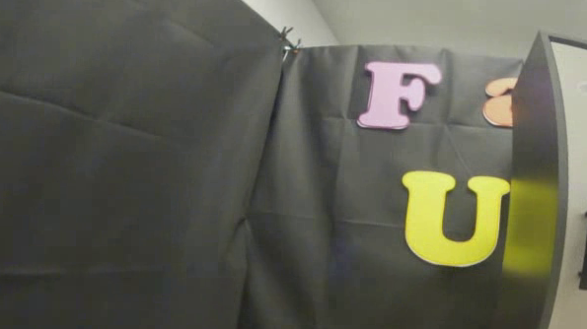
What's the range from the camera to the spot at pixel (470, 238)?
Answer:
89.0 cm.
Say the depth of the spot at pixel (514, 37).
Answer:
About 219.7 cm.
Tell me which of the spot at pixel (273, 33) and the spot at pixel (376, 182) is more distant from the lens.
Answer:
The spot at pixel (273, 33) is deeper.
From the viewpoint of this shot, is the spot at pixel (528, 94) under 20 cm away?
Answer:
Nope.
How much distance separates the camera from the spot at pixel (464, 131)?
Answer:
Maybe 105.8 cm.
